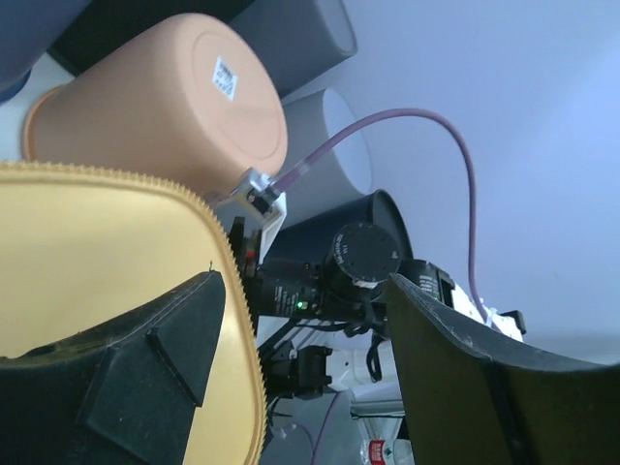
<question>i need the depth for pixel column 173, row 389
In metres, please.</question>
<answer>0.099 m.</answer>
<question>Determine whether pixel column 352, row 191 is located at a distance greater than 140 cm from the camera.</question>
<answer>Nope.</answer>
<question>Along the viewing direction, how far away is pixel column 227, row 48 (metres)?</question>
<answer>0.430 m.</answer>
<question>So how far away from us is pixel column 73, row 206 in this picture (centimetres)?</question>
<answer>18.1 cm.</answer>
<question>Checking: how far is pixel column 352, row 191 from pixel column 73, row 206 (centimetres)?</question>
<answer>48.3 cm.</answer>
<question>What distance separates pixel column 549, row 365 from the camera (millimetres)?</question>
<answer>59 mm.</answer>
